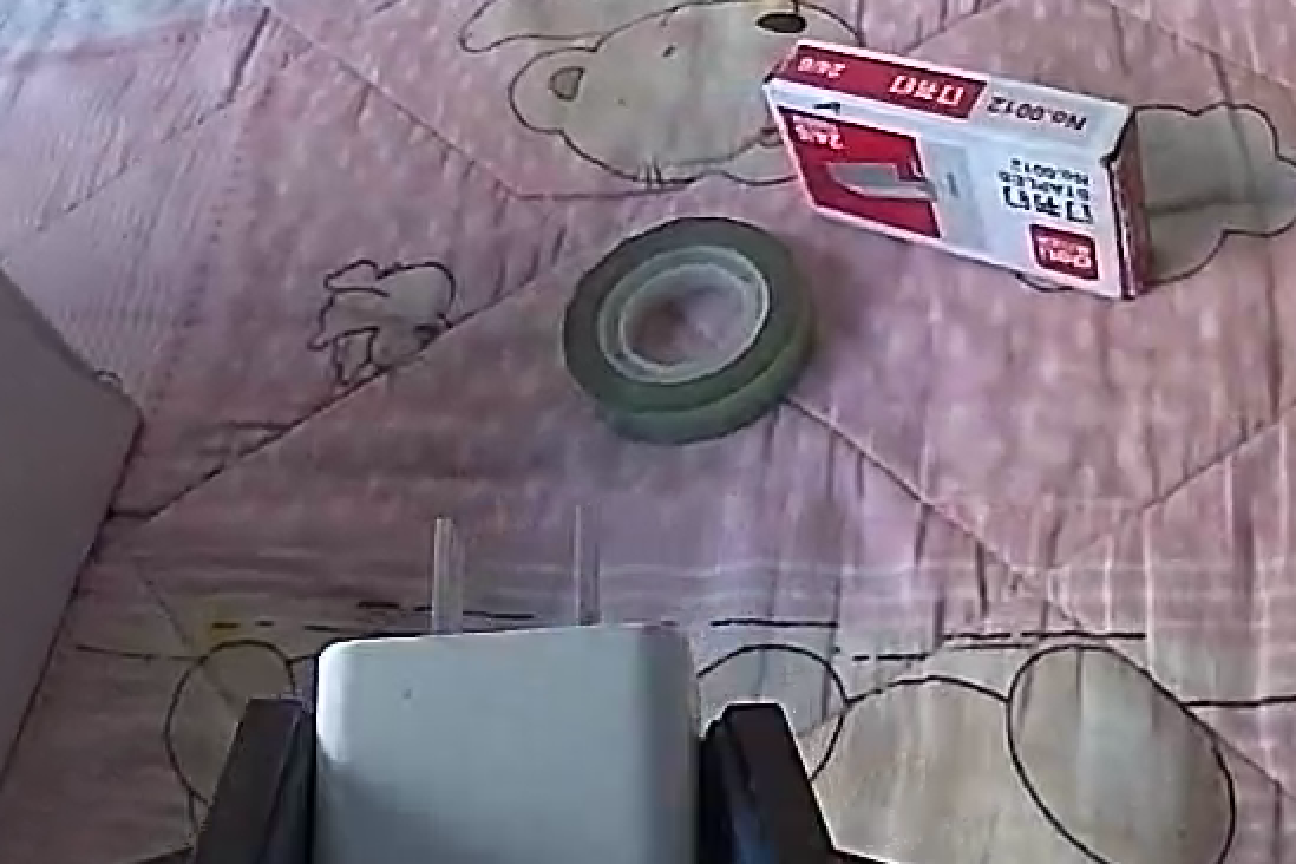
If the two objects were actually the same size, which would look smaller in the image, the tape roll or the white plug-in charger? the tape roll
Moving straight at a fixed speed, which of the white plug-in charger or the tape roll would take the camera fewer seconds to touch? the white plug-in charger
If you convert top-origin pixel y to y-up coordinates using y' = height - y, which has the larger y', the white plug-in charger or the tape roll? the tape roll
